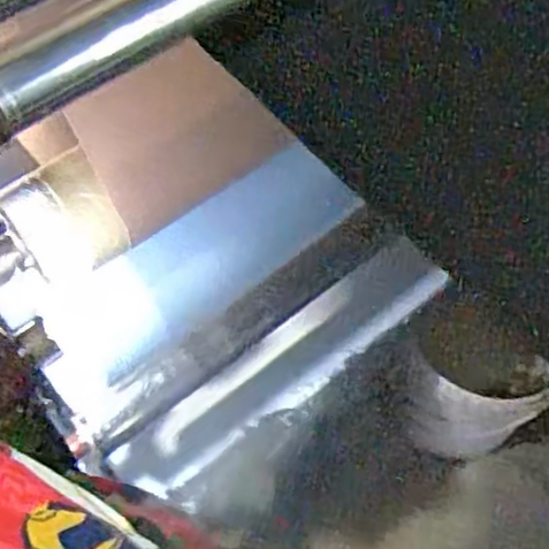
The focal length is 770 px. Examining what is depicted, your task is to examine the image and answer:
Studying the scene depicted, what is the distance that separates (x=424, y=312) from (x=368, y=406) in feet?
0.527

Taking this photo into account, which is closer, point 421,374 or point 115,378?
point 115,378

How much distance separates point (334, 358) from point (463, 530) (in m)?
0.542

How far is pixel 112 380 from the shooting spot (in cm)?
91.2

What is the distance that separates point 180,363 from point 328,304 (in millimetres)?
292

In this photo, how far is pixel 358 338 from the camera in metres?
1.098

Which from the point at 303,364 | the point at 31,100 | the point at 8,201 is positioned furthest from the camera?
the point at 303,364

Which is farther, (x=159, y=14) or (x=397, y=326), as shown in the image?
(x=397, y=326)

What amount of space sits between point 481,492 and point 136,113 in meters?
0.952

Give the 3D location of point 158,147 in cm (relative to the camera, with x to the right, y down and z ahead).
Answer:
(-14.5, -15.8, 95.2)

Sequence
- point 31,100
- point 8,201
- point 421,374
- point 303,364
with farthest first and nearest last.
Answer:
point 421,374 → point 303,364 → point 8,201 → point 31,100

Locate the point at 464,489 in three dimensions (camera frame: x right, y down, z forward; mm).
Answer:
(354, 401, 1443)

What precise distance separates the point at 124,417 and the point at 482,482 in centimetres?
82.1

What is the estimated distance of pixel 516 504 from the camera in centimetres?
139.7

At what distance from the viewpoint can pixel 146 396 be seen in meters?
0.878

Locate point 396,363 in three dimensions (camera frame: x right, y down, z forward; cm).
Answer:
(18.1, 13.1, 113.9)

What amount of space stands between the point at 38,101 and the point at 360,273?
2.373 ft

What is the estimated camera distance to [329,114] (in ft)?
1.806

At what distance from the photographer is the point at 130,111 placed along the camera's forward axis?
3.079 ft

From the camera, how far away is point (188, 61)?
906 mm

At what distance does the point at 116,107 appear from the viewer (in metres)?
0.936

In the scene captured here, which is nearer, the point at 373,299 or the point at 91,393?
the point at 91,393

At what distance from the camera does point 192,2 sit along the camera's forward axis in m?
0.480
